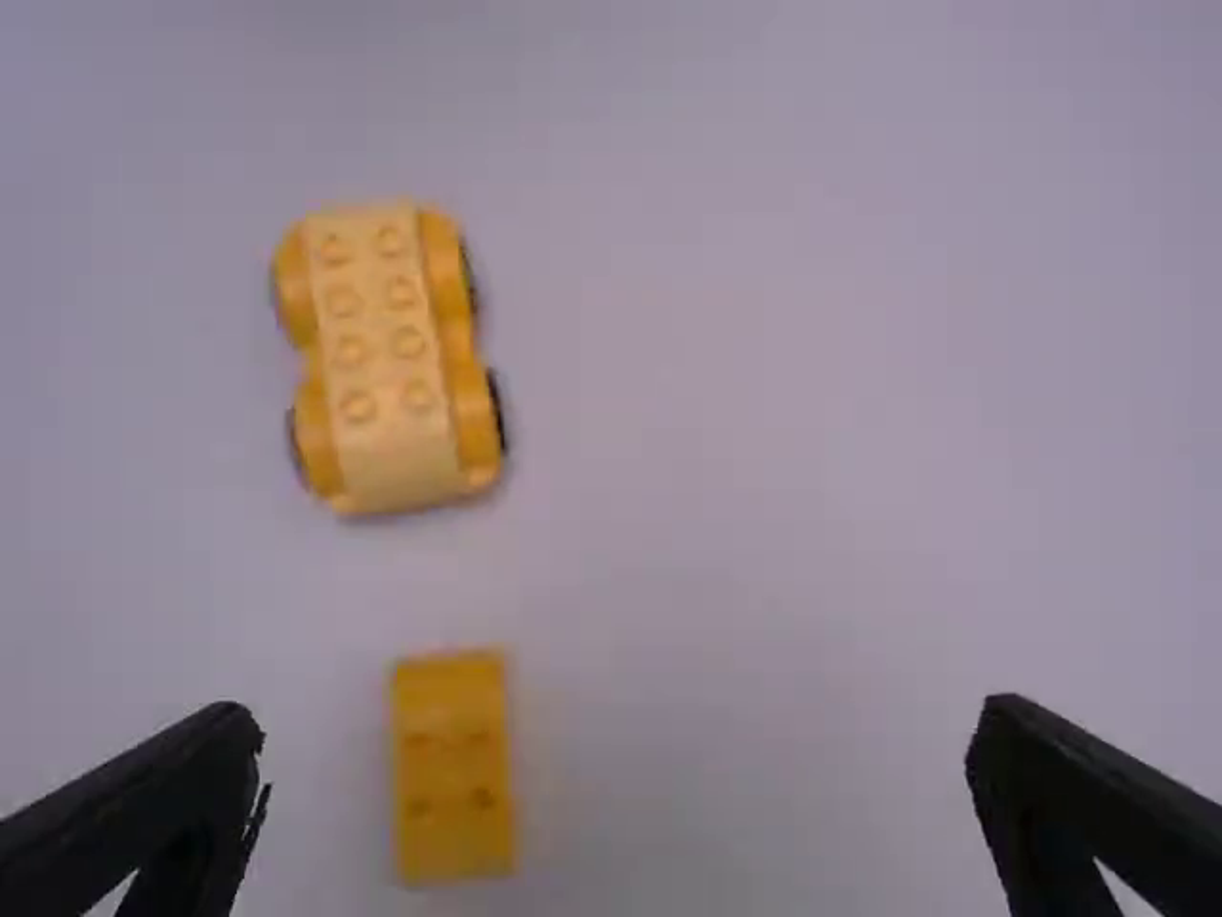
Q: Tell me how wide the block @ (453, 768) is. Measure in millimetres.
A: 32 mm
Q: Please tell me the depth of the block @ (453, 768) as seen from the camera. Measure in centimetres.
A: 20.8 cm
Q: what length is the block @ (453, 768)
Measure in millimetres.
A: 62 mm
